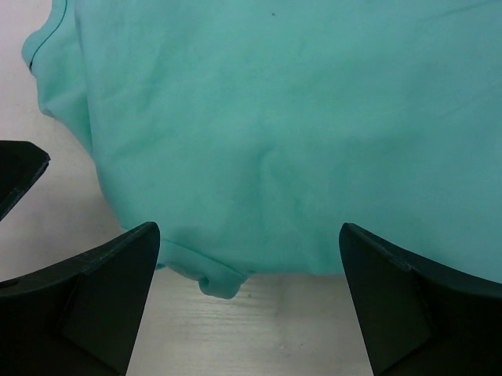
Q: lateral offset of the turquoise t-shirt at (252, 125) from the end effector's fingertips. (Unit: cm)
Something like 0.5 cm right.

The turquoise t-shirt — how far ahead of the fingertips along the approach axis (cm)?
8.8 cm ahead.

